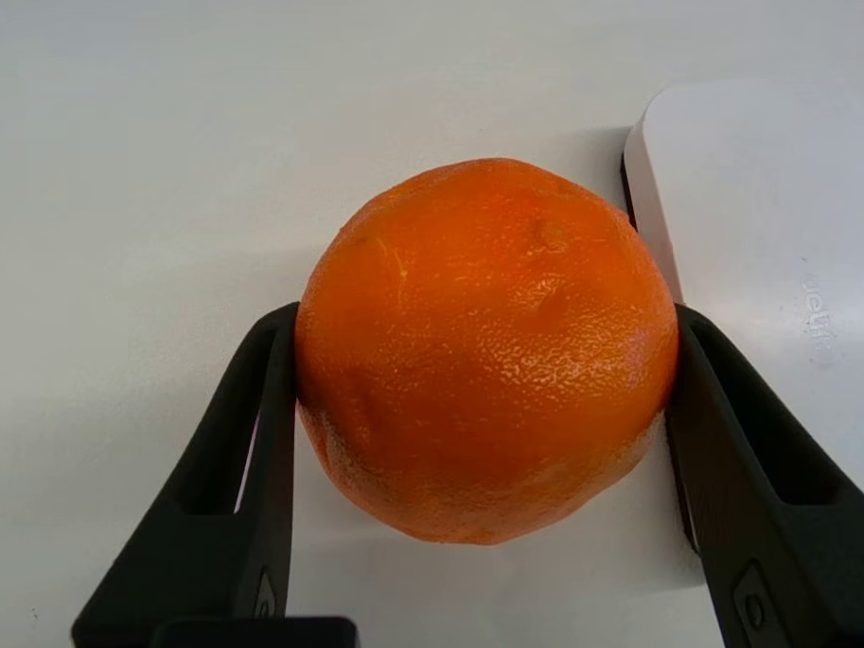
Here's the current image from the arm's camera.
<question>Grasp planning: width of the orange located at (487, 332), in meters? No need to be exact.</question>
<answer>0.07 m</answer>
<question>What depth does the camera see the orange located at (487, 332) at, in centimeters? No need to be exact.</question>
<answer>9 cm</answer>
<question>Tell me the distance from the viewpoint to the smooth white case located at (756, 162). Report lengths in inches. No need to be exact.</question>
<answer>6 in</answer>
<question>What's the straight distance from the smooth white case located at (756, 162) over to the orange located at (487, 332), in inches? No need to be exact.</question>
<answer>4 in</answer>
